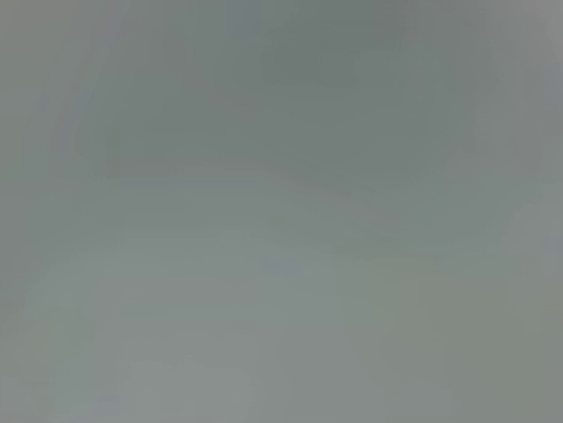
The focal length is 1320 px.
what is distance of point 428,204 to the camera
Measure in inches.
18.1 inches.
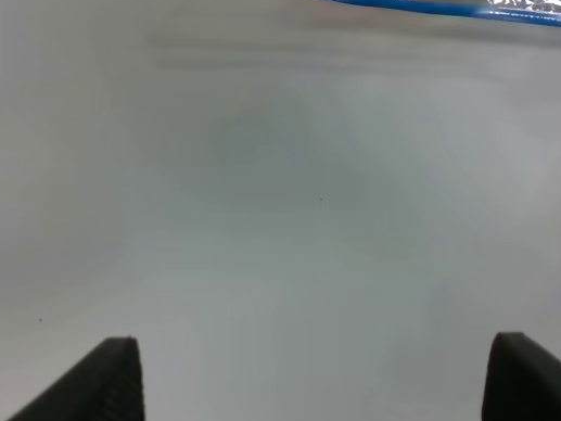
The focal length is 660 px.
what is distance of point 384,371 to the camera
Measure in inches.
15.3 inches.
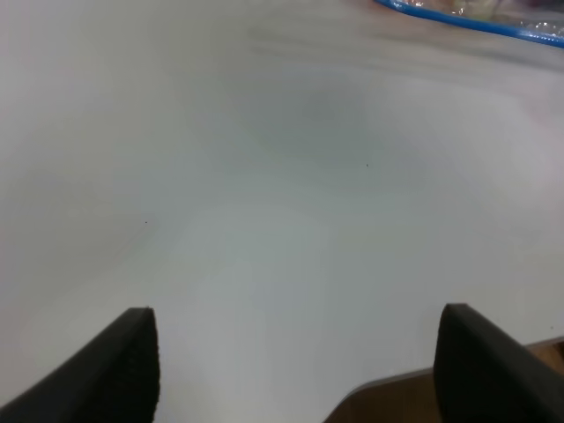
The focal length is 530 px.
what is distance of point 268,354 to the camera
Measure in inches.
14.8 inches.
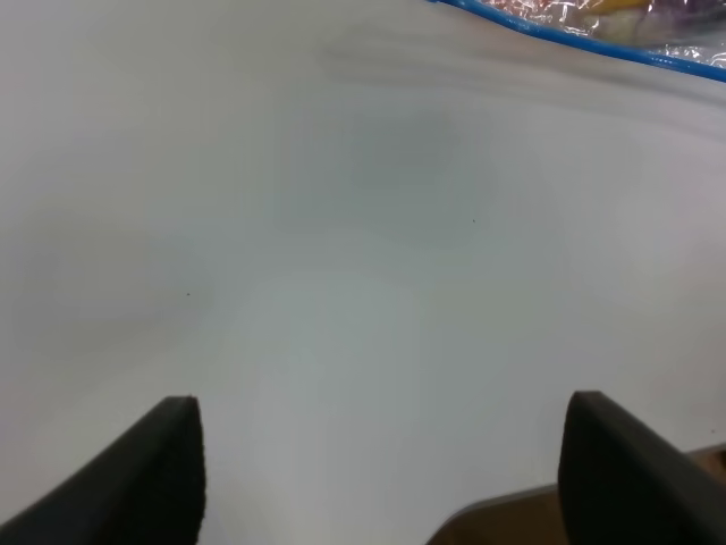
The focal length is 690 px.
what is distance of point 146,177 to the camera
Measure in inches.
19.1 inches.
